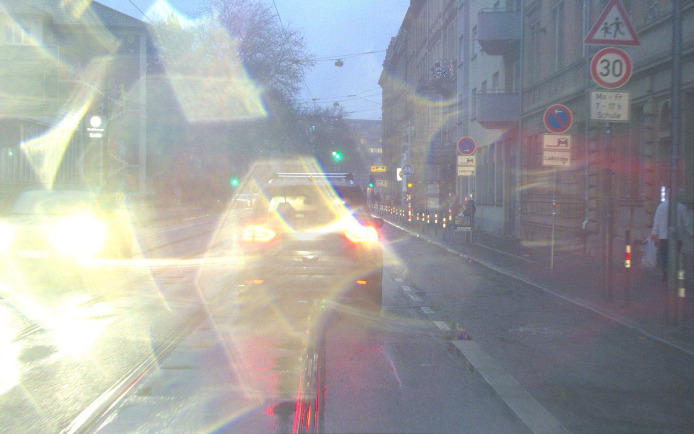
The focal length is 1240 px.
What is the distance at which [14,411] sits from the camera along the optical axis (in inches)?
338

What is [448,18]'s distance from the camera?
17995mm

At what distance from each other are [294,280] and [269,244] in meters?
0.53

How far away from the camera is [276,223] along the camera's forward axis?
14.8m

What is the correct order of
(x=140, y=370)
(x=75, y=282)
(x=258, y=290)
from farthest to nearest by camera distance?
1. (x=75, y=282)
2. (x=258, y=290)
3. (x=140, y=370)

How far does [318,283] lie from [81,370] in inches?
186

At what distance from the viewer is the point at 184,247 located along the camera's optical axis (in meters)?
14.6

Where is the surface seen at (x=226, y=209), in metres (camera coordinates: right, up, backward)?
(-1.41, 0.04, -14.73)

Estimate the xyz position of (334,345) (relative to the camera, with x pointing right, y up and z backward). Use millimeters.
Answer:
(-121, -1574, -14787)

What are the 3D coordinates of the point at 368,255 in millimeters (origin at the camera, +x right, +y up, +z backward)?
(287, -509, -14818)

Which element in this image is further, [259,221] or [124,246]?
[124,246]

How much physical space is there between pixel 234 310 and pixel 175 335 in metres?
0.81

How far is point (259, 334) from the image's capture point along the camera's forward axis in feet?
47.5

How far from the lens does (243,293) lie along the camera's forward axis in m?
14.7

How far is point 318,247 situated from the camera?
14759 mm

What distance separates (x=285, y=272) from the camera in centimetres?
1471

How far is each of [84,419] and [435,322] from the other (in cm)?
712

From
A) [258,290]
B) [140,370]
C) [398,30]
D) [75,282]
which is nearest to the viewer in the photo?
[140,370]

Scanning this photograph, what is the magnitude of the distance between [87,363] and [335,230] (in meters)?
4.58

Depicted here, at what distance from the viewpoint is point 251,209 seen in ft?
48.4

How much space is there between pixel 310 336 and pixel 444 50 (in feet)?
17.6

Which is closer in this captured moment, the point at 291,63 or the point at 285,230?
the point at 285,230

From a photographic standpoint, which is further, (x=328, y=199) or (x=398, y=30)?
(x=398, y=30)
